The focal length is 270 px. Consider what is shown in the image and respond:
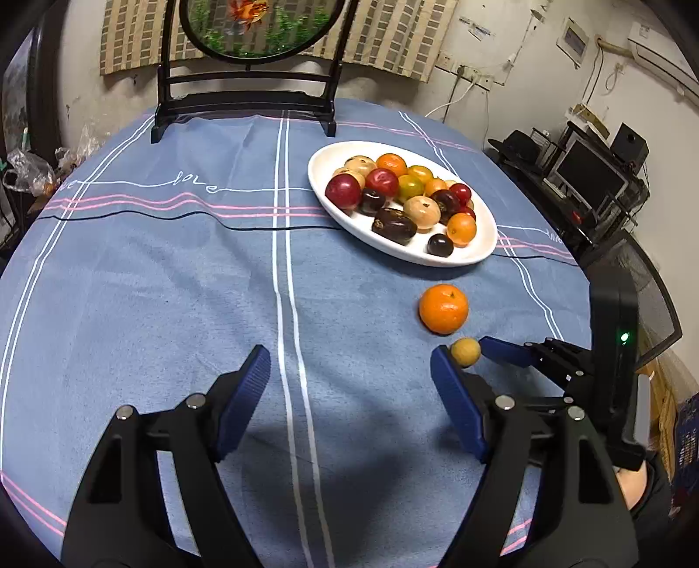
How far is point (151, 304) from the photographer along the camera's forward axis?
0.576 ft

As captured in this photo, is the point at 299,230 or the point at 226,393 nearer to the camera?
the point at 226,393

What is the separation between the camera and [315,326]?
0.668 feet

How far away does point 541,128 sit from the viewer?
1.122 metres

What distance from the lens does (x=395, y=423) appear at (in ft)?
0.548

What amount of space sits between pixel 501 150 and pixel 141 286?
1429 mm

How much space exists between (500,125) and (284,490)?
1651 millimetres

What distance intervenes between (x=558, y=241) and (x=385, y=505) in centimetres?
53.9

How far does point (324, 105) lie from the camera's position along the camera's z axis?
46.2cm

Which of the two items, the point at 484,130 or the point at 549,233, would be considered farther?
the point at 484,130

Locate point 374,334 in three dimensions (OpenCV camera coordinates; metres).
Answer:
(0.020, 0.046, 0.213)

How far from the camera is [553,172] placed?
118.1 cm

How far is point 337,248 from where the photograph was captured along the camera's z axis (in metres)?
0.264

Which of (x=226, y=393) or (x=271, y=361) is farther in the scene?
(x=271, y=361)

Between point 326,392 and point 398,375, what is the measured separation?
58 millimetres

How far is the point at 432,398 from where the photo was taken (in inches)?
7.28

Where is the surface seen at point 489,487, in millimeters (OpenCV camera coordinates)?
(32, 48, 40)

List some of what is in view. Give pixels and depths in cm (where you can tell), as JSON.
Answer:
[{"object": "monitor", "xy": [590, 175]}, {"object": "mesh chair", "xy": [647, 297]}, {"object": "plate", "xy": [420, 259], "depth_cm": 23.8}, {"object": "round fish panel", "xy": [255, 28]}, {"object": "mandarin", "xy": [444, 308], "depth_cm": 21.2}, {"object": "yellow fruit", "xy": [465, 352], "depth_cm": 20.1}]
